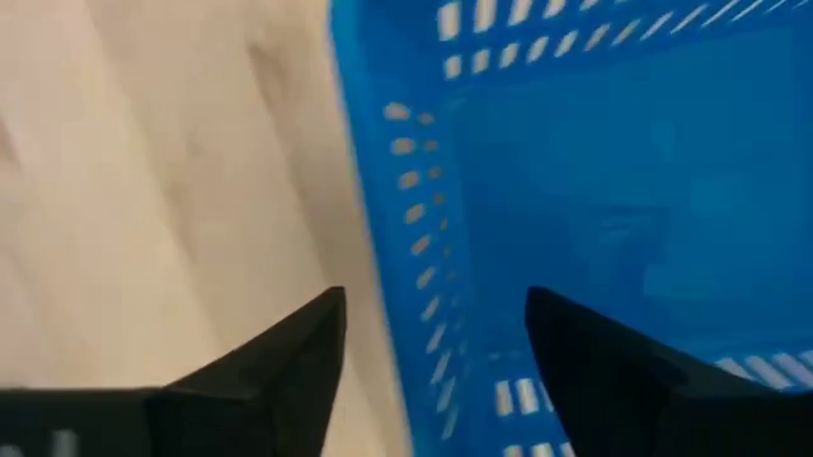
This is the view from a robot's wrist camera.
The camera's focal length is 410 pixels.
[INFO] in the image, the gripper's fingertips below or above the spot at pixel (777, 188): below
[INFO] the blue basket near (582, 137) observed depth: 11.8 cm
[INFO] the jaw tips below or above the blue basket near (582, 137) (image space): below
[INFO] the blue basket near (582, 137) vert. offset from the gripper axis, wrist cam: 3.9 cm up
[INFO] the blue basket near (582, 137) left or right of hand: right
